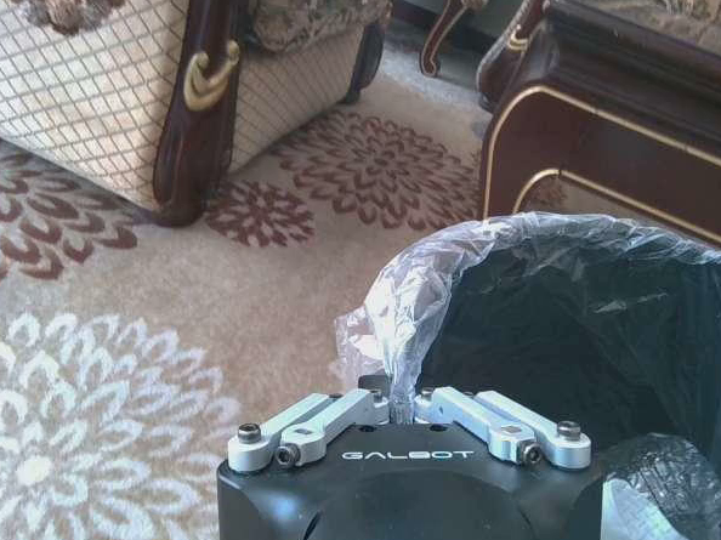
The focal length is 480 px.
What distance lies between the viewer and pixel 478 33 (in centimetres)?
234.0

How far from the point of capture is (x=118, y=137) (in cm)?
69.4

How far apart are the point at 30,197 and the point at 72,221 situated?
0.290 feet

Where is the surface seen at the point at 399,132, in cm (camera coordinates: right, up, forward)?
(11.8, 40.8, 142.4)

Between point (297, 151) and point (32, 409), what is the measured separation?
31.48 inches

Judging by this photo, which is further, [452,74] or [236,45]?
[452,74]

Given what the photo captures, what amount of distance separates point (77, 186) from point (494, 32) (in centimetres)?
203.7

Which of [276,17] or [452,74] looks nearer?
[276,17]

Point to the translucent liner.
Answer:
(402, 303)

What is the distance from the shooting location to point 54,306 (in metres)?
0.65

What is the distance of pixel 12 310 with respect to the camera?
63.2 cm

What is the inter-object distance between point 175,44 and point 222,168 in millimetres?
254

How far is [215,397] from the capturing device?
618 millimetres

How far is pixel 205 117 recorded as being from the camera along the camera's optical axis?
0.72 meters

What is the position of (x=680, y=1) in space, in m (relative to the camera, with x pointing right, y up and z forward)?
(1.055, 0.885, 1.556)

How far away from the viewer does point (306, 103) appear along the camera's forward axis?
1.12 meters

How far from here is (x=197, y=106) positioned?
0.70 m

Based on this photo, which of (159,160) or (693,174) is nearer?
(693,174)
